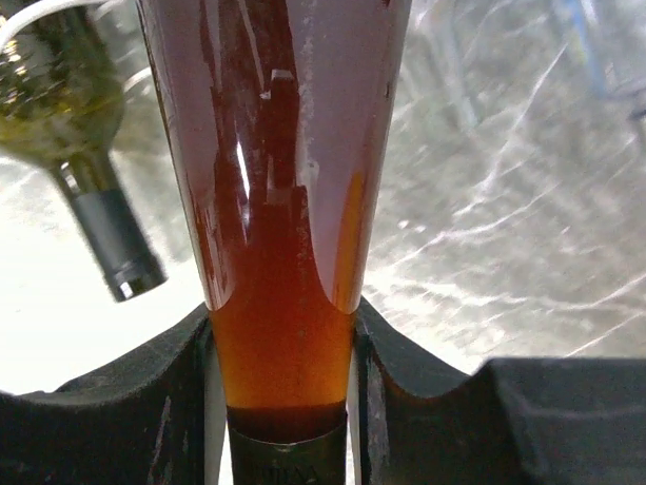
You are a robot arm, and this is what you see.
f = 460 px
What's the distance to pixel [142, 277] from the camera position? Reply in plain English.
=> About 0.232 m from the camera.
Pixel [360, 400] is how far from the camera? Reply in plain English.
=> Maybe 0.101 m.
Looking at this photo, what's the depth of pixel [200, 474]? Reply in plain English.
=> That's 0.097 m.
Pick the farther one: pixel [606, 133] or pixel [94, 93]. Reply in plain English.
=> Pixel [606, 133] lies farther out.
Looking at this photo, is pixel [302, 302] or pixel [608, 271] farther from where the picture was taken? Reply in plain English.
=> Probably pixel [608, 271].
For the log: distance between pixel [200, 474] and pixel [302, 302]? Reply in plain English.
=> roughly 0.043 m
